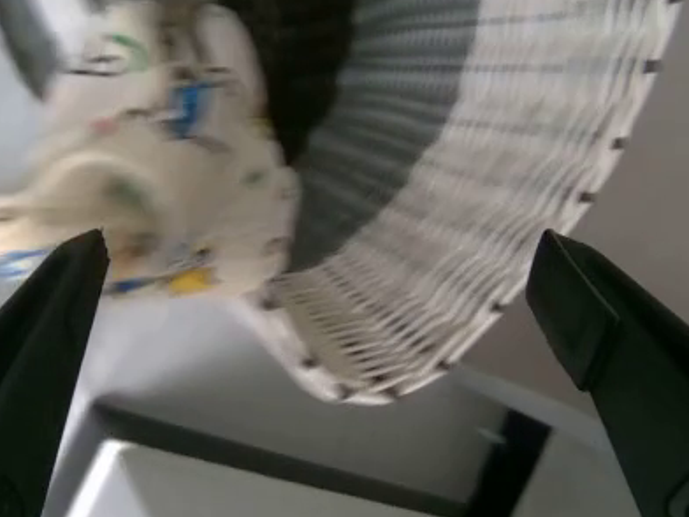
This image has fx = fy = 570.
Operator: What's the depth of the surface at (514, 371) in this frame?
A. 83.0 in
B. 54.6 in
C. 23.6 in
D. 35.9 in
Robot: D
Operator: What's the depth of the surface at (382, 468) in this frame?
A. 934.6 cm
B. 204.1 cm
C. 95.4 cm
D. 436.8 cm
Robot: C
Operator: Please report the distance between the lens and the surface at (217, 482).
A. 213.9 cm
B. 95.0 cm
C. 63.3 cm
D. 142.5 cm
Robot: C
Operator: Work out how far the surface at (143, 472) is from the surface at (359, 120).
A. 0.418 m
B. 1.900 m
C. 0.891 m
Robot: A
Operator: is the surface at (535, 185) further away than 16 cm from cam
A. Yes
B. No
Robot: A
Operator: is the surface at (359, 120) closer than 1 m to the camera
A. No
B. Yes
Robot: B
